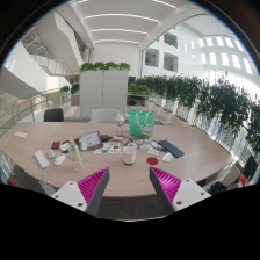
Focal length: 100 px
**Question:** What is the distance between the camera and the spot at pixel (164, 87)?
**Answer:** 408.9 centimeters

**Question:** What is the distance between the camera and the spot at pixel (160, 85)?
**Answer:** 425.9 centimeters

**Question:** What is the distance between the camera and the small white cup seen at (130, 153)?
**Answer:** 62.6 centimeters

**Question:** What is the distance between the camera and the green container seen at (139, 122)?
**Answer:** 99.7 centimeters

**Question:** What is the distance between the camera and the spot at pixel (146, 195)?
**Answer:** 46.1 centimeters

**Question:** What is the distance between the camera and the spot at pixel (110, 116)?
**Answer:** 139.2 centimeters

